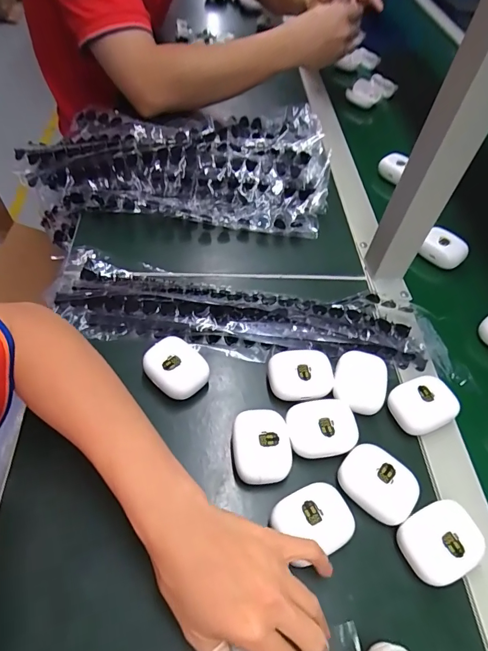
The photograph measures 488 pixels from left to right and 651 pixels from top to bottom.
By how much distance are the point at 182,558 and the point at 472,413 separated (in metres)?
0.322

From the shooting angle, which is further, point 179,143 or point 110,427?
point 179,143

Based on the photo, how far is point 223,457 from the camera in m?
0.344

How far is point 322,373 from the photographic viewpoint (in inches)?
14.72

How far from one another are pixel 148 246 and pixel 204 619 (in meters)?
0.408

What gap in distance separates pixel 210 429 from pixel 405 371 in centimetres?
20.4

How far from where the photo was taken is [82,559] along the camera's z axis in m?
0.296

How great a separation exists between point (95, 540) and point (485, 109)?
454 millimetres

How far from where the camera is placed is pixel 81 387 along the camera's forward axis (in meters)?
0.292

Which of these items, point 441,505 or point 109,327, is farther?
point 109,327

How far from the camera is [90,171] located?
0.514 m

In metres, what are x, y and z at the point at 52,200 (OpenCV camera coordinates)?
(-0.266, -0.173, 0.562)

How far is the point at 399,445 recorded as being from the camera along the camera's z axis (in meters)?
0.370

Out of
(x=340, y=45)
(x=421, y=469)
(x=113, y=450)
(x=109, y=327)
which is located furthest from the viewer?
(x=340, y=45)

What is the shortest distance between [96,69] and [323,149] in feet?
1.435

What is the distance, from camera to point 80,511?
1.023 feet

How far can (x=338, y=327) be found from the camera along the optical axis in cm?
40.3

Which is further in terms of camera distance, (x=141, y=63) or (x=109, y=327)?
(x=141, y=63)

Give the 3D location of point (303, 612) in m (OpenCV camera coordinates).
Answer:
(0.036, 0.172, 0.242)

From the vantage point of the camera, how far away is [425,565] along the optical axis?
0.961ft

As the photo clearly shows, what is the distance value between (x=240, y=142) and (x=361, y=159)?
1.130 ft

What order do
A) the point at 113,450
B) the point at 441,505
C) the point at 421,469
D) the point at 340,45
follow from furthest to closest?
1. the point at 340,45
2. the point at 421,469
3. the point at 441,505
4. the point at 113,450

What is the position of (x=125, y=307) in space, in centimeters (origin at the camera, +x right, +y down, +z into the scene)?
(-12.0, -1.8, 41.2)
